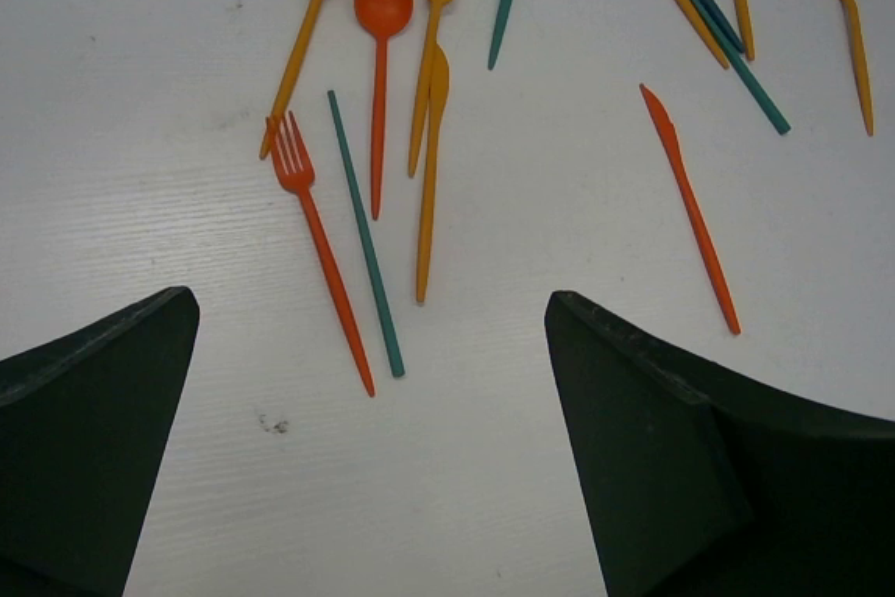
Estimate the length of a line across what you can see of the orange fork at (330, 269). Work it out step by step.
Physical size: about 17.3 cm
Opposite edges: (277, 124), (375, 390)
Apparent size = sqrt((375 - 277)^2 + (390 - 124)^2) = 283 px
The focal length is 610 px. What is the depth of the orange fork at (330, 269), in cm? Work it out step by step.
Depth = focal length * physical size / apparent size = 610 * 17.3 / 283 = 37.3 cm
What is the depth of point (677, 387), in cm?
8.6
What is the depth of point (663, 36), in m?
0.46
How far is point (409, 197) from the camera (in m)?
0.39
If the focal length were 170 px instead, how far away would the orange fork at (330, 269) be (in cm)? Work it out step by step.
Depth = focal length * physical size / apparent size = 170 * 17.3 / 283 = 10.4 cm
